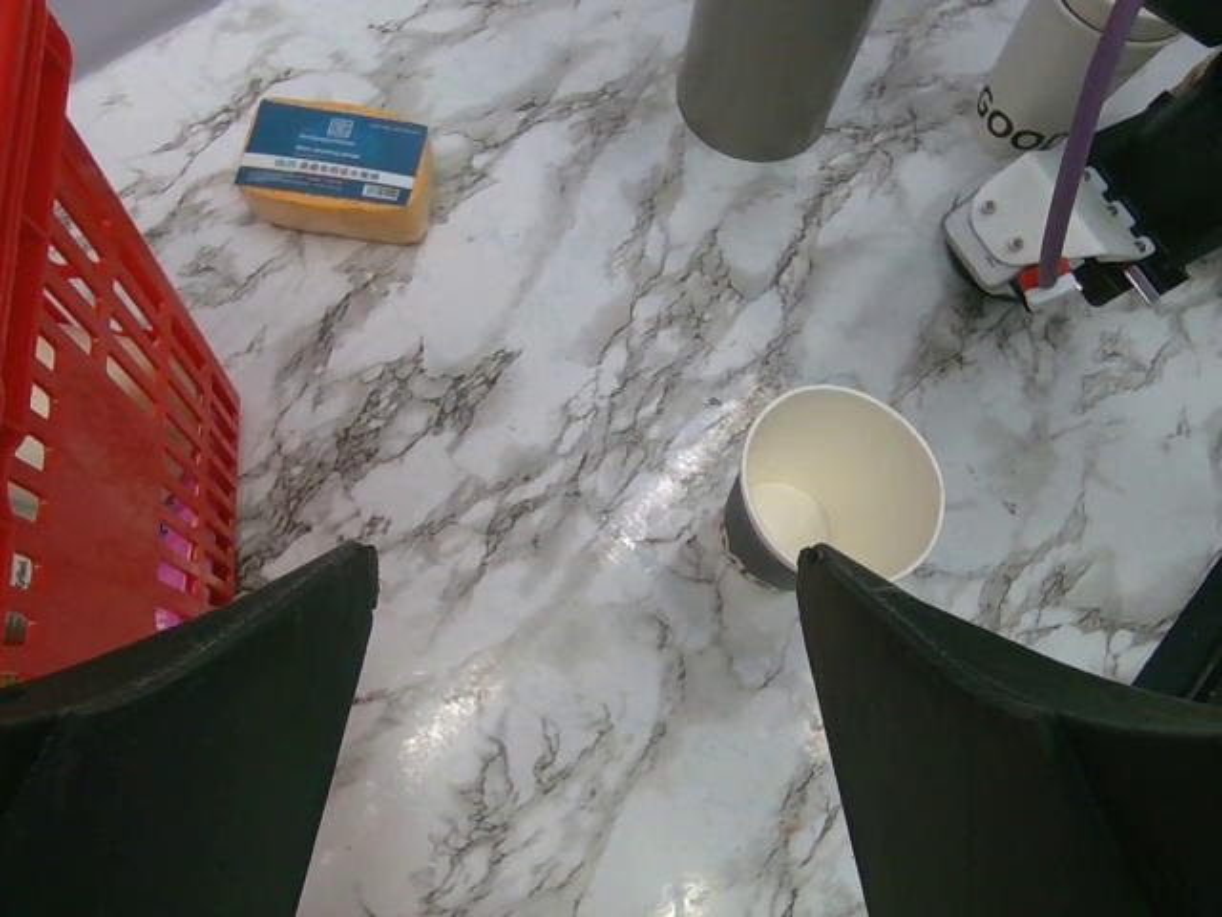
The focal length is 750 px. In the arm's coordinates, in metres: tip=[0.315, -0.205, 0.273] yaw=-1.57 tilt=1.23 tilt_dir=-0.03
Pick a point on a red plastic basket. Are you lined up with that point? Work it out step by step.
Red plastic basket: at (121, 402)
Where the gripper would land, going straight down: (566, 674)
Offset right in the image ≈ -0.161 m
Offset up in the image ≈ 0.079 m
Image right, in the arm's axes = (cos(yaw), sin(yaw)) = (cos(-1.57), sin(-1.57)) = (0.001, -1.000)
Image up, in the arm's axes = (-sin(yaw), cos(yaw)) = (1.000, 0.001)
Move = offset right · image right + offset up · image up = -0.161 · (0.001, -1.000) + 0.079 · (1.000, 0.001) = (0.079, 0.161) m
Target = tip + move = (0.315, -0.205) + (0.079, 0.161) = (0.394, -0.044) m
Length of the move = √(0.079² + 0.161²) = 0.179 m
Lined up (within 0.02 m)? 0.179 ≥ 0.02, so no
